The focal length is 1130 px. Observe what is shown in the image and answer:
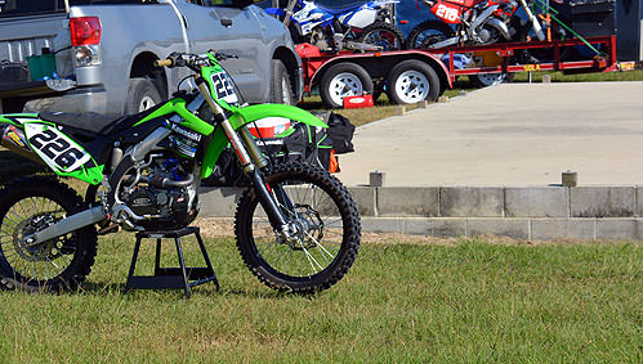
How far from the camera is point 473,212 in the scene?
7810 millimetres

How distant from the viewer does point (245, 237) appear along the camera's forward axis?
6253 mm

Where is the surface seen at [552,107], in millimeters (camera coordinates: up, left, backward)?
(946, -2913, -14416)

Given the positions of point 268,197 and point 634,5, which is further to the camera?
point 634,5

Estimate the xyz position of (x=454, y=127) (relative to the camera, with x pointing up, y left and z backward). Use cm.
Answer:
(60, -146, -1252)

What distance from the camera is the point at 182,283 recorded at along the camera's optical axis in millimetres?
6186

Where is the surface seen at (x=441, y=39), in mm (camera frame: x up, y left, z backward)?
(2428, -2032, -19268)

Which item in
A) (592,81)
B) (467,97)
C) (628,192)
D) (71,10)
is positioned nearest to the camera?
(628,192)

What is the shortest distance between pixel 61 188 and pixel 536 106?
9.30 metres

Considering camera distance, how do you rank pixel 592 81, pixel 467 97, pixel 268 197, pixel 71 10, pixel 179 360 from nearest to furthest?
1. pixel 179 360
2. pixel 268 197
3. pixel 71 10
4. pixel 467 97
5. pixel 592 81

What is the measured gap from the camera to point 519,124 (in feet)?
41.4

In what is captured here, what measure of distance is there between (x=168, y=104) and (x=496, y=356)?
7.93 feet

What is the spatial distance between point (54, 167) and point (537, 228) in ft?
10.7

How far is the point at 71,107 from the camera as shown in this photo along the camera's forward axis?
9.63m

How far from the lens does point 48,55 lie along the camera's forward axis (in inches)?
393

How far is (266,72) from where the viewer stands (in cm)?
1261

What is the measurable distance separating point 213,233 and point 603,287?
306cm

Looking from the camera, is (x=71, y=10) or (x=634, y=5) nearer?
(x=71, y=10)

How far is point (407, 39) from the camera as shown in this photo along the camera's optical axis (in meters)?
20.0

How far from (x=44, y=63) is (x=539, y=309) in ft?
19.2

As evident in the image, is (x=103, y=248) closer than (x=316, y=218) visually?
No

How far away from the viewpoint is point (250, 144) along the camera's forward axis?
624cm

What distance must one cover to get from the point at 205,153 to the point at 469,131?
621 centimetres
